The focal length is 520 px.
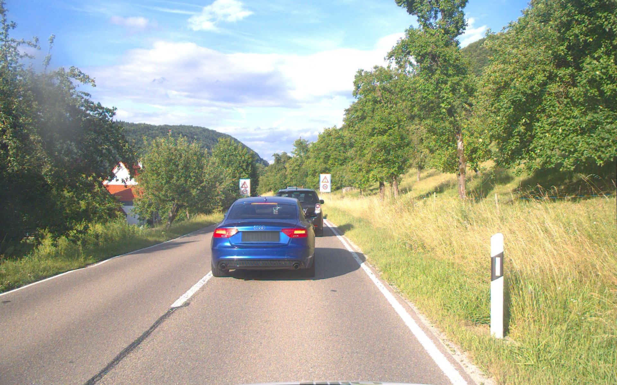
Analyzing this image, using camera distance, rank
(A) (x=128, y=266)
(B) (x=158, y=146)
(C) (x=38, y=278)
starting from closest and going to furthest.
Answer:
(C) (x=38, y=278), (A) (x=128, y=266), (B) (x=158, y=146)

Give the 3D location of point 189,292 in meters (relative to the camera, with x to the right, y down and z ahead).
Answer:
(-1.84, 1.46, 7.70)

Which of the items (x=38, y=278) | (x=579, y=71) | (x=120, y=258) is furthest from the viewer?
(x=579, y=71)

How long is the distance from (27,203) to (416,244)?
41.1 ft

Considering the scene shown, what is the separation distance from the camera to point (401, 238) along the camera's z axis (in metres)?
12.3

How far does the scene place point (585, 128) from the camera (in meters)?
13.6

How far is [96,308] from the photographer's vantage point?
6.74m

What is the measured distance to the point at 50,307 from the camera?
271 inches

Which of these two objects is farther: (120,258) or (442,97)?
(442,97)

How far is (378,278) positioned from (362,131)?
25206 millimetres

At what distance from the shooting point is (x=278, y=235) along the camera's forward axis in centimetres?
830

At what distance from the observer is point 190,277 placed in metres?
9.31

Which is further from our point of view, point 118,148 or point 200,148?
point 200,148

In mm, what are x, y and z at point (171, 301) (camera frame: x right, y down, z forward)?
(-1956, 1466, 7136)

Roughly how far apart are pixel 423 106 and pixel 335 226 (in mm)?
6428

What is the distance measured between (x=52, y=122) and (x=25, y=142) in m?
2.94

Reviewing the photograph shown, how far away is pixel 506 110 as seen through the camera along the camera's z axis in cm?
1377

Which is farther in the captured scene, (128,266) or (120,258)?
(120,258)

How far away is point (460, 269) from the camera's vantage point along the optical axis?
8791mm

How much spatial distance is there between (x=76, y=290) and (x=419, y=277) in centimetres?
548

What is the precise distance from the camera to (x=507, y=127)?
48.0 ft

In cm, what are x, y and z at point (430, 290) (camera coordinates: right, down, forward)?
(165, 136, 731)

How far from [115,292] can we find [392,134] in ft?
82.2
